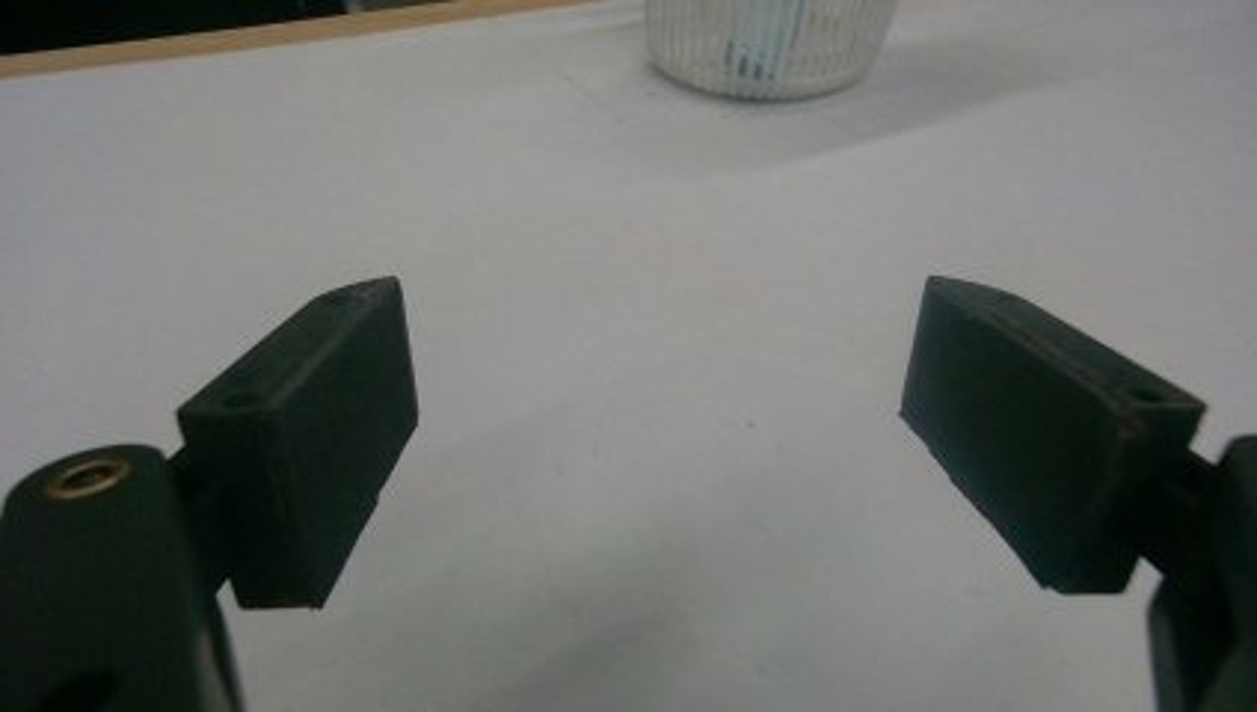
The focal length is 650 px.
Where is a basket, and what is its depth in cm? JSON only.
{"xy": [772, 45], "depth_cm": 29.1}
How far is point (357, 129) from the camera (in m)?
0.277
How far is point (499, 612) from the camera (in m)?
0.133
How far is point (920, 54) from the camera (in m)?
0.376
